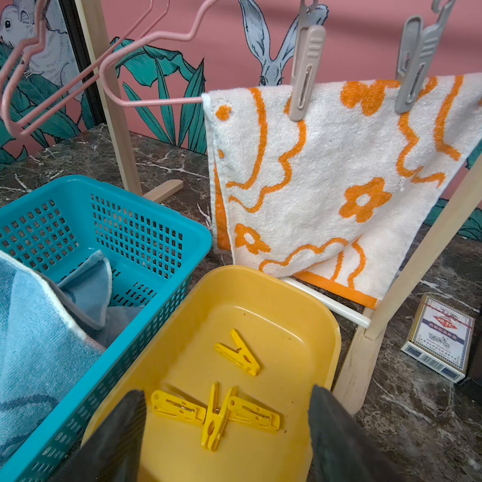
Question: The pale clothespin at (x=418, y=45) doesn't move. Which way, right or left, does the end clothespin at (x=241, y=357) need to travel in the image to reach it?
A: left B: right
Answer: B

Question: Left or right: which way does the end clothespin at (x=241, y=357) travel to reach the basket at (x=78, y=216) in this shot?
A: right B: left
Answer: B

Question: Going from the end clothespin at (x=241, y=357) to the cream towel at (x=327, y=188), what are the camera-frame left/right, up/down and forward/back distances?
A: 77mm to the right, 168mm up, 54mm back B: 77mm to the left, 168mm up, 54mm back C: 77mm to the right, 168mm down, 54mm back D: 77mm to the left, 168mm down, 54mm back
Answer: A

